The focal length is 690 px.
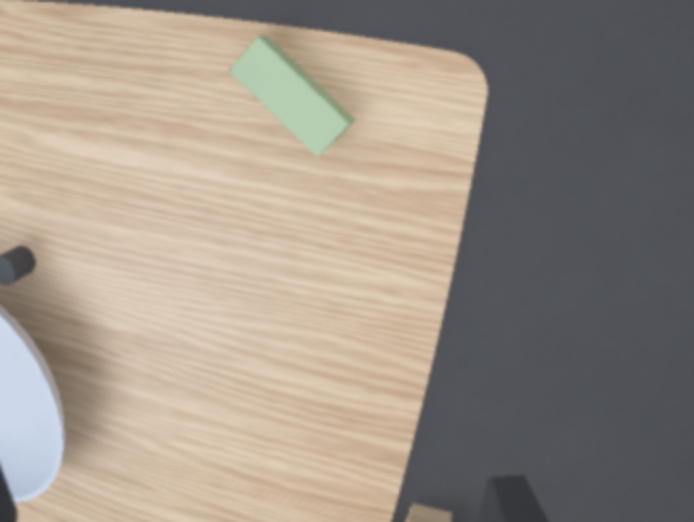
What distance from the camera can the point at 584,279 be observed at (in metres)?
0.32

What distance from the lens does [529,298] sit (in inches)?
12.73

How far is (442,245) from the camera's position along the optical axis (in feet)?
1.06

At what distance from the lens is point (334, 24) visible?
299 mm

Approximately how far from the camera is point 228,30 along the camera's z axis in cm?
30.8

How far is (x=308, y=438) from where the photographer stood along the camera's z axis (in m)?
0.37

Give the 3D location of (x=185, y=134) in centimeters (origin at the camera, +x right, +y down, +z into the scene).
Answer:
(-7.9, -6.2, 32.9)

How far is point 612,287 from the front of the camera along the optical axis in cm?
31.4

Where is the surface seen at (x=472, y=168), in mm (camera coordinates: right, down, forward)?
(57, -42, 308)

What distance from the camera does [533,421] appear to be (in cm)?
34.4

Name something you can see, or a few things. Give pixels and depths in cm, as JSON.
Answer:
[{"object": "cap", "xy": [13, 266], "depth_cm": 35.1}, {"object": "block", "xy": [291, 94], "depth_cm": 29.7}]
